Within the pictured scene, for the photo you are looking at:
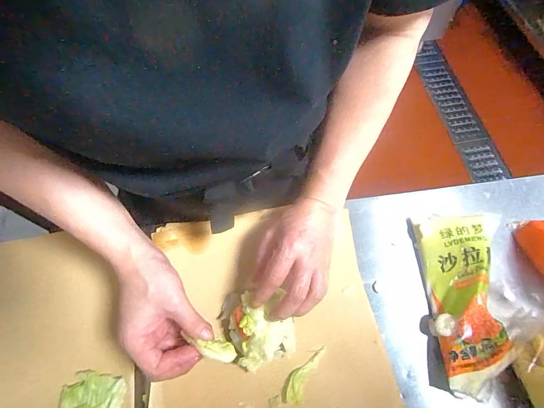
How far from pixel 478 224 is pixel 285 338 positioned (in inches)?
12.92

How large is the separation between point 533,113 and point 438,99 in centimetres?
51.8

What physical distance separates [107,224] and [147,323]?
0.116m

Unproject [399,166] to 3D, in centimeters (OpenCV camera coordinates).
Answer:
(68.4, -20.4, 171.7)

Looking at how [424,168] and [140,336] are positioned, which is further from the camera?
[424,168]

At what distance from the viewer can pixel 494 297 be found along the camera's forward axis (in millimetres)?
488

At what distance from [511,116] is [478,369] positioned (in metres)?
1.994

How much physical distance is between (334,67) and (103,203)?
287 millimetres

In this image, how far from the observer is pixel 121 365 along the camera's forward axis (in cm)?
44.7

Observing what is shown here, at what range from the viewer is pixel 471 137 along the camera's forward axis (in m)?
1.629

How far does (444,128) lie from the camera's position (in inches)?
65.21

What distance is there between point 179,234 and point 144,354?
0.701ft

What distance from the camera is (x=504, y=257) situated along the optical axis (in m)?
0.518

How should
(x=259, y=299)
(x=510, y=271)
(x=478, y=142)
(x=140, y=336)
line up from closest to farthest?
(x=140, y=336) → (x=259, y=299) → (x=510, y=271) → (x=478, y=142)

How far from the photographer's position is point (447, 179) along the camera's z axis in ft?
5.217

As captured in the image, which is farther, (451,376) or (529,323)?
(529,323)

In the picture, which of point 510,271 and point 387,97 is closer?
point 387,97

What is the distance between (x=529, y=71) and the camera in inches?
71.88

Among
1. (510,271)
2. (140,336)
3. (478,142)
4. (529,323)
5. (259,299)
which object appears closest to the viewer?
(140,336)

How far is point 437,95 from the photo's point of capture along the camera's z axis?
1.782 metres

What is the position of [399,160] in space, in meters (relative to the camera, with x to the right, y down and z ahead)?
(0.687, -0.235, 1.724)

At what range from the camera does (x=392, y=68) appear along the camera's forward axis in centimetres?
37.1

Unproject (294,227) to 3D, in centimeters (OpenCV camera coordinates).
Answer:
(2.9, 3.0, 41.9)
